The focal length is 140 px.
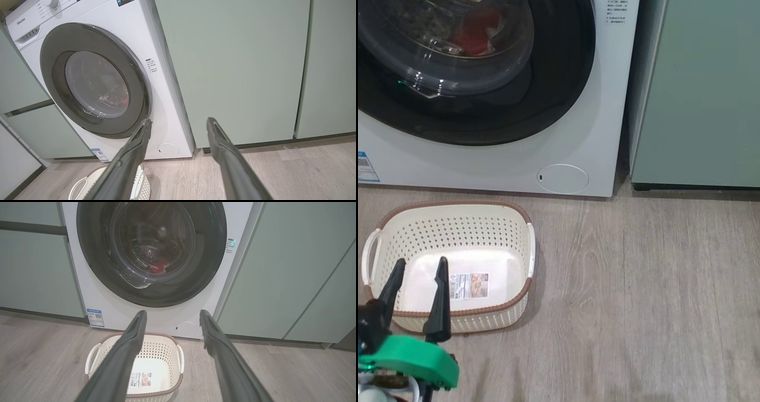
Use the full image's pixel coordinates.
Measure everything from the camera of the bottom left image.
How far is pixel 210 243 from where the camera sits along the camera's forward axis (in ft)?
1.465

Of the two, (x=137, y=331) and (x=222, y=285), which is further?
(x=222, y=285)

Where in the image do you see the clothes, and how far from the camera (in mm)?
(158, 266), 560 mm

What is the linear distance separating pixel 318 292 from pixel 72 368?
113.4 centimetres

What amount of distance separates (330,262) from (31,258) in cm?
120.0

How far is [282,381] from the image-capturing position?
0.628 meters

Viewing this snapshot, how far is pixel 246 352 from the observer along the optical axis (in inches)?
29.58

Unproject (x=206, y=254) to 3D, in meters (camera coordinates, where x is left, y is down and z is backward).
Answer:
(-0.099, -0.146, -0.464)

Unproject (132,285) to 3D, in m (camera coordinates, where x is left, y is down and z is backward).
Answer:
(0.179, -0.051, -0.547)

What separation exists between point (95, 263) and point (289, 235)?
0.700m

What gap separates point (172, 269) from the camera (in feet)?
1.811

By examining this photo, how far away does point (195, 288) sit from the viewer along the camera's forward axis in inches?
20.82

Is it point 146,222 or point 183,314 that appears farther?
point 183,314

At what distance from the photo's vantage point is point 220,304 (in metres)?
0.649

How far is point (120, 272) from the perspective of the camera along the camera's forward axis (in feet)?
1.750

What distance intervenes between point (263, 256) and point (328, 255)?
27.0 cm

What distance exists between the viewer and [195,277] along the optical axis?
0.511m

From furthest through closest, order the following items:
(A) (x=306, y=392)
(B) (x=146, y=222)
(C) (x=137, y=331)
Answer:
(A) (x=306, y=392) → (B) (x=146, y=222) → (C) (x=137, y=331)
